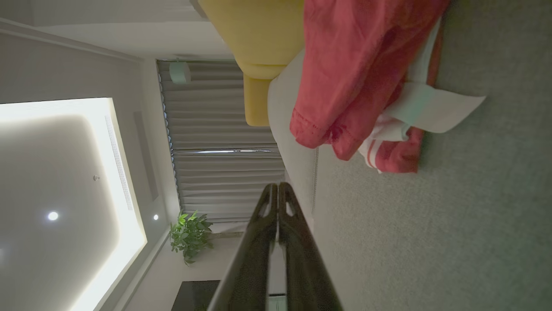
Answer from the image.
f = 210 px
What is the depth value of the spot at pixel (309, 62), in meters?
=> 0.182 m
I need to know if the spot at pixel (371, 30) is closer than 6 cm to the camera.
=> Nope
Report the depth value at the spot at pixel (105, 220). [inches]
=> 104.3 in
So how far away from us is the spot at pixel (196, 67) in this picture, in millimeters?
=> 3319 mm
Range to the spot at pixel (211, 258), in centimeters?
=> 337.3 cm
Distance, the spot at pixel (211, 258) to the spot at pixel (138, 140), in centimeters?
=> 215.8 cm
